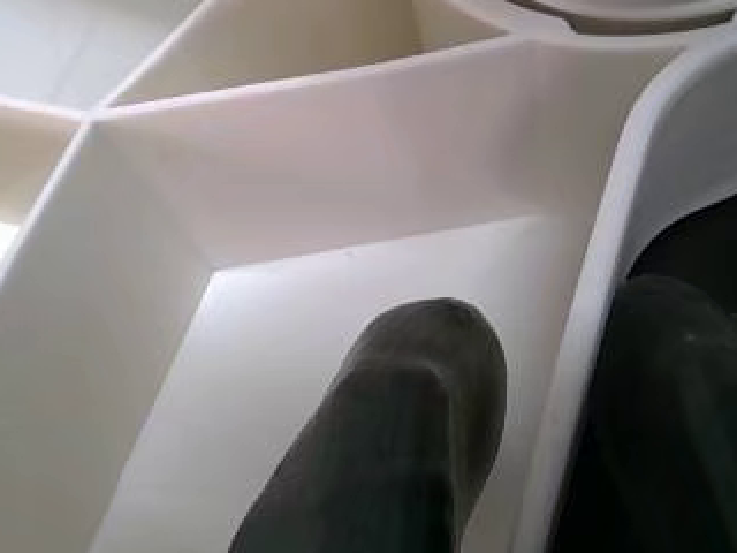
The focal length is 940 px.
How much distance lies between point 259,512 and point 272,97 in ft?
0.200

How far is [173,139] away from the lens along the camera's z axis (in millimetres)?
124

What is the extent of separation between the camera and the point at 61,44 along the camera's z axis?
0.589 ft

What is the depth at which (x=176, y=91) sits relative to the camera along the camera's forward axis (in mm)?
133

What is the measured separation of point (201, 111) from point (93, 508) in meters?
0.056

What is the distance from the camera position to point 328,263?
14.2 cm

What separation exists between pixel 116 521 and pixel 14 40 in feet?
0.325

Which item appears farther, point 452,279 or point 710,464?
point 452,279

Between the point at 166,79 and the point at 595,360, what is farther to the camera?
the point at 166,79

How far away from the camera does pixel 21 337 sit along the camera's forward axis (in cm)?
11.8

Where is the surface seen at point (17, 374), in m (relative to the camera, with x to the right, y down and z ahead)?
(-0.042, 0.012, 0.118)

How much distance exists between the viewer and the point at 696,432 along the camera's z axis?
65 millimetres

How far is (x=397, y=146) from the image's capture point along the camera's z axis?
0.121 m

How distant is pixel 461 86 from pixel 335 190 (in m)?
0.028

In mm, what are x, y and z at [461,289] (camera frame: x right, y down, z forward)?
(13, 2, 131)

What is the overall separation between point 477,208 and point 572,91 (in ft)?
0.096

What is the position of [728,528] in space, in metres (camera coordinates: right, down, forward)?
(0.023, 0.016, 0.059)

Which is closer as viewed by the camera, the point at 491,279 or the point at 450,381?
the point at 450,381

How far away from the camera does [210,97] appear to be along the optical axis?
11.7 cm

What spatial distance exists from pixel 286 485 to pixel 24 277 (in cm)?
6.2

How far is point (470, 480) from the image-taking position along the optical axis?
79 millimetres
